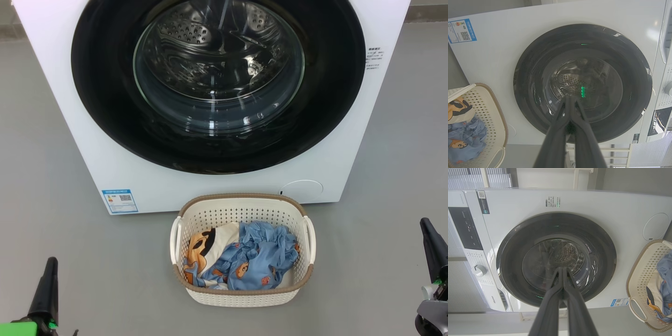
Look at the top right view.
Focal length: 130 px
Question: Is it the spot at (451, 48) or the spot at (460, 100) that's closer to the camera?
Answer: spot at (460, 100)

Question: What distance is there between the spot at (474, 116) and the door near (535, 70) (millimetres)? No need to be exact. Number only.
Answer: 302

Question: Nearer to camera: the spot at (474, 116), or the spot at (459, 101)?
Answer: spot at (459, 101)

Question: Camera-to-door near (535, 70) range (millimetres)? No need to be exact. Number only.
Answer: 471

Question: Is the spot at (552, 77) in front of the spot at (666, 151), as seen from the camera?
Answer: yes

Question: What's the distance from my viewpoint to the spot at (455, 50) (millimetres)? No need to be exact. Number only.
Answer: 502

